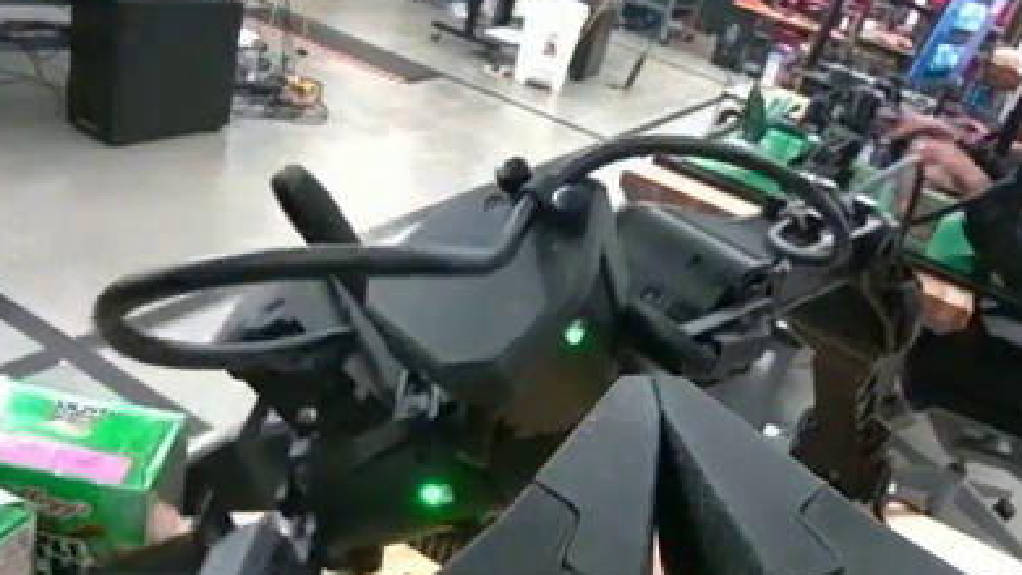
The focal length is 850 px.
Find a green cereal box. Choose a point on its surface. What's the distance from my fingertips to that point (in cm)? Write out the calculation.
Where the fingertips would meet: at (661, 420), depth ≈ 11.0 cm
Green cereal box: at (87, 456), depth ≈ 29.2 cm
Forward = object depth - fingertip depth = 29.2 - 11.0 = 18.2 cm
Right of the fingertips ≈ -18.2 cm
Down from the fingertips ≈ 4.5 cm
Straight-line distance = sqrt(forward^2 + right^2 + down^2) = sqrt(18.2^2 + (-18.2)^2 + 4.5^2) = 26.1 cm
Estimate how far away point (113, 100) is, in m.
3.173
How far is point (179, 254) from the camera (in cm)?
264.9
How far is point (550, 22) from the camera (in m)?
5.619
